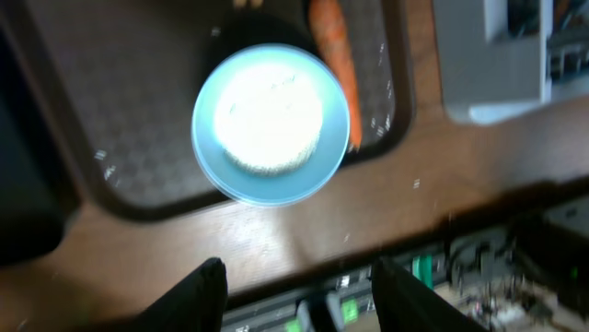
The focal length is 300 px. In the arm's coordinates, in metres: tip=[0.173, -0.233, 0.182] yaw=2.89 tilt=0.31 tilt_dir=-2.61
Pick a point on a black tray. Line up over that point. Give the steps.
Black tray: pixel (120, 56)
Where the gripper would land: (251, 156)
Offset right in the image: about -0.100 m
Offset up in the image: about 0.083 m
Image right, in the arm's axes = (cos(yaw), sin(yaw)) = (cos(2.89), sin(2.89)) = (-0.969, 0.249)
Image up, in the arm's axes = (-sin(yaw), cos(yaw)) = (-0.249, -0.969)
Move = offset right * image right + offset up * image up = -0.100 * (-0.969, 0.249) + 0.083 * (-0.249, -0.969) = (0.076, -0.105) m
Goal = tip + move = (0.173, -0.233) + (0.076, -0.105) = (0.249, -0.338) m
Distance to move = sqrt(0.076^2 + (-0.105)^2) = 0.130 m
Lined up already (within 0.02 m)? 0.130 >= 0.02, so no
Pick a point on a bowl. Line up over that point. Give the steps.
Bowl: pixel (279, 190)
Where the gripper would land: (251, 156)
Offset right in the image: about 0.022 m
Offset up in the image: about -0.025 m
Image right, in the arm's axes = (cos(yaw), sin(yaw)) = (cos(2.89), sin(2.89)) = (-0.969, 0.249)
Image up, in the arm's axes = (-sin(yaw), cos(yaw)) = (-0.249, -0.969)
Move = offset right * image right + offset up * image up = 0.022 * (-0.969, 0.249) + (-0.025) * (-0.249, -0.969) = (-0.015, 0.030) m
Goal = tip + move = (0.173, -0.233) + (-0.015, 0.030) = (0.158, -0.203) m
Distance to move = sqrt((-0.015)^2 + 0.030^2) = 0.034 m
Lined up already (within 0.02 m)? 0.034 >= 0.02, so no
